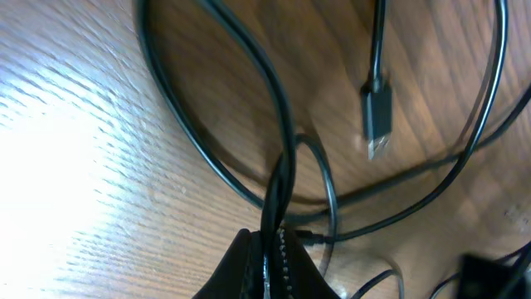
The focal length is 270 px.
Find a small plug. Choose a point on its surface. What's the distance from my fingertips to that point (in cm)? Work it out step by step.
Where the fingertips would meet: at (264, 245), depth ≈ 9.5 cm
Small plug: at (377, 92), depth ≈ 12.7 cm
Ahead = object depth − fingertip depth = 12.7 − 9.5 = 3.2 cm
Right of the fingertips ≈ 5.3 cm
Down from the fingertips ≈ -6.1 cm
Total distance = √(ahead² + right² + down²) = √(3.2² + 5.3² + (-6.1)²) = 8.7 cm
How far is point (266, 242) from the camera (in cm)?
9.0
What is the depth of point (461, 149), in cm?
18.4
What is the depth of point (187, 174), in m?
0.12
